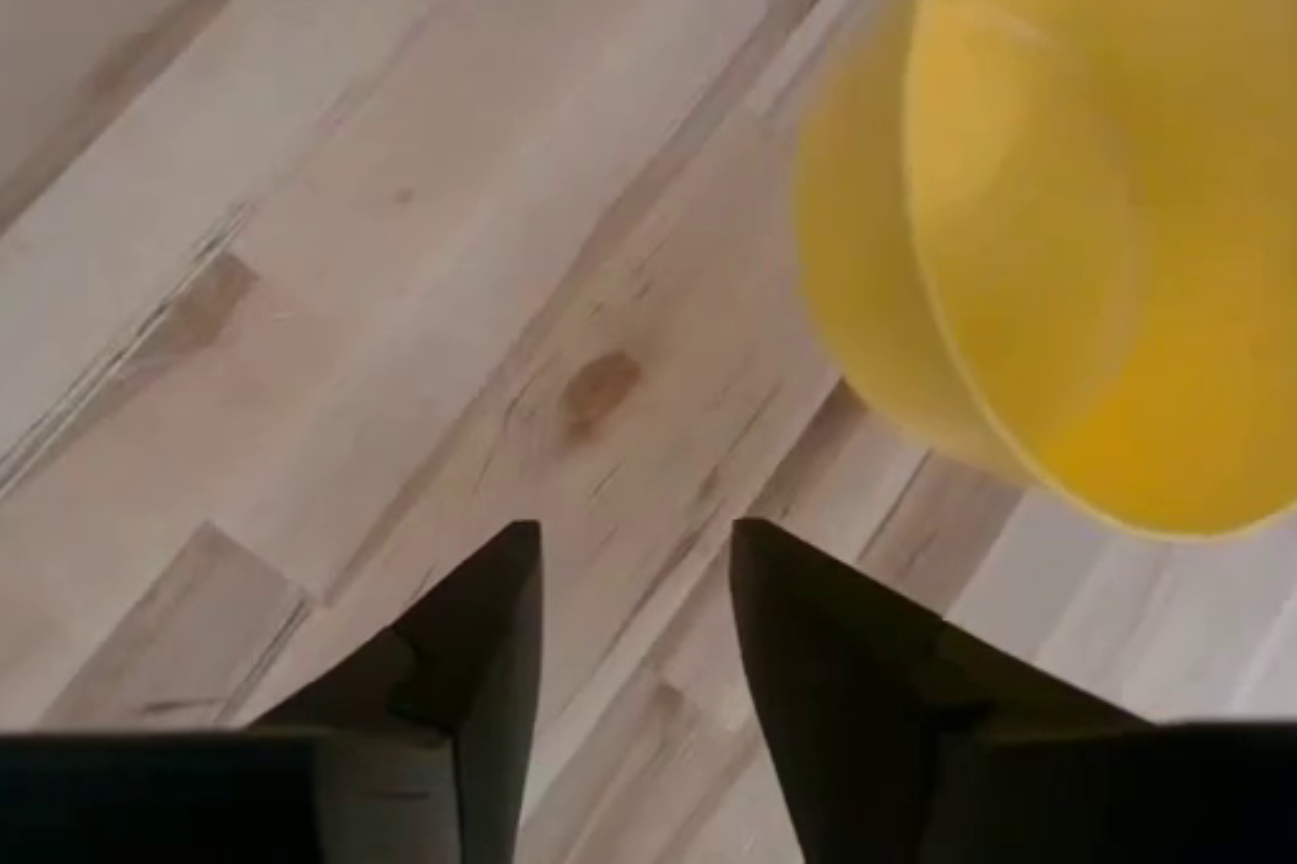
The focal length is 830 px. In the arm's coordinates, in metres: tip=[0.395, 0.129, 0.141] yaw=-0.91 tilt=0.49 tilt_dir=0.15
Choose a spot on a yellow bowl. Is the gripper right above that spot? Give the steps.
Yellow bowl: at (1113, 234)
Spot straight below the gripper: (483, 506)
Gap right in the image ~ 0.116 m
Gap up in the image ~ 0.061 m
Image right, in the arm's axes = (cos(yaw), sin(yaw)) = (cos(-0.91), sin(-0.91)) = (0.614, -0.790)
Image up, in the arm's axes = (-sin(yaw), cos(yaw)) = (0.790, 0.614)
Move = gap right * image right + gap up * image up = 0.116 * (0.614, -0.790) + 0.061 * (0.790, 0.614) = (0.119, -0.054) m
Goal = tip + move = (0.395, 0.129) + (0.119, -0.054) = (0.514, 0.075) m
Length of the move = sqrt(0.119**2 + (-0.054)**2) = 0.131 m
Lined up (within 0.02 m)? 0.131 >= 0.02, so no
